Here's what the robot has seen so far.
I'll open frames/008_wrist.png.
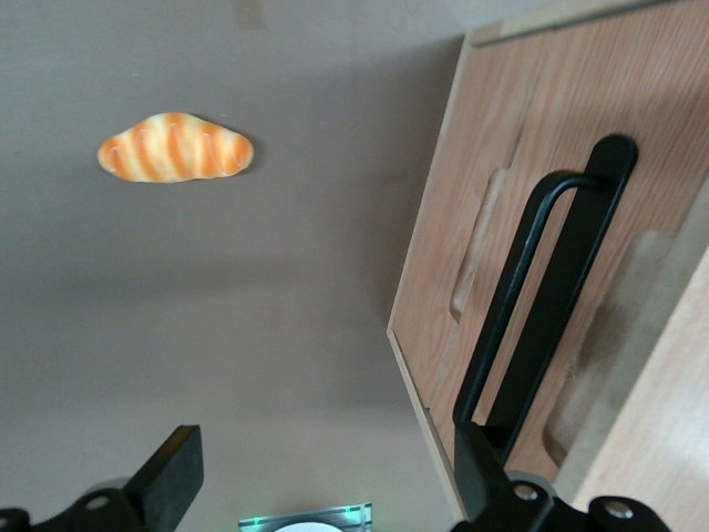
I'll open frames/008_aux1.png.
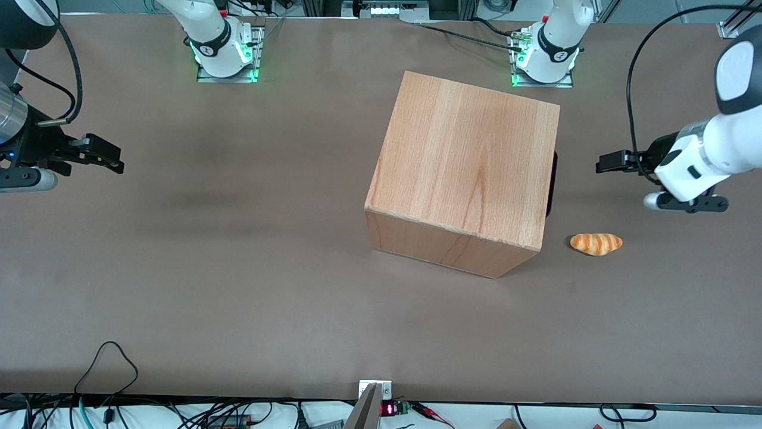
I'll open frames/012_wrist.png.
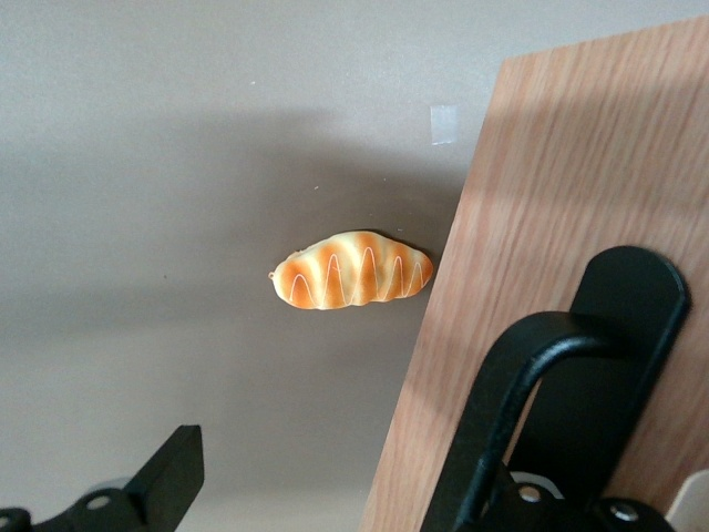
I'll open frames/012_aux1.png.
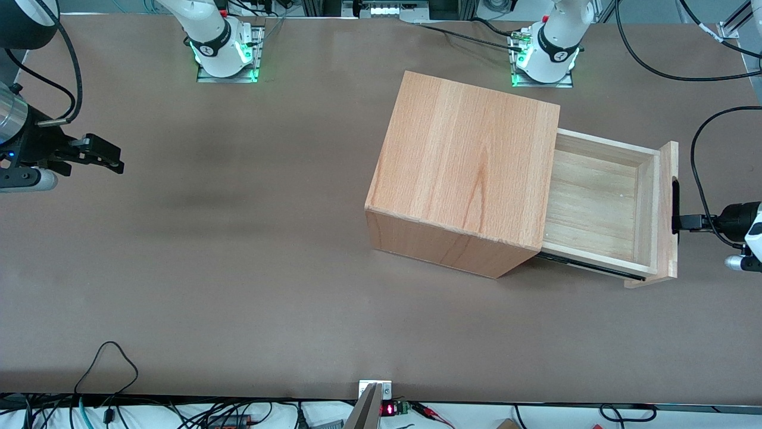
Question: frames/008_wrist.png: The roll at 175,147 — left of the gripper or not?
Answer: yes

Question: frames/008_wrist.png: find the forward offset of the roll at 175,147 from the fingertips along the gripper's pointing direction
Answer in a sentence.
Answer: Along the tool axis, the roll at 175,147 sits beyond the tool tip by 9.8 inches.

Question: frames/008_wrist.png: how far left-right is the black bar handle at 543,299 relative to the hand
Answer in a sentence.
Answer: The left-right offset of the black bar handle at 543,299 with respect to the end effector is 4.6 inches to the right.

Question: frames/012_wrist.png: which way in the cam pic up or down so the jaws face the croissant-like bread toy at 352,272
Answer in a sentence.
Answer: From the wrist cam's viewpoint, getting the tool on the croissant-like bread toy at 352,272 means going up.

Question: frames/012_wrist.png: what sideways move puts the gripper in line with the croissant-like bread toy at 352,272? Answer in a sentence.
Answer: The left/right displacement of the croissant-like bread toy at 352,272 relative to the tool tip is 0.4 inches to the right.

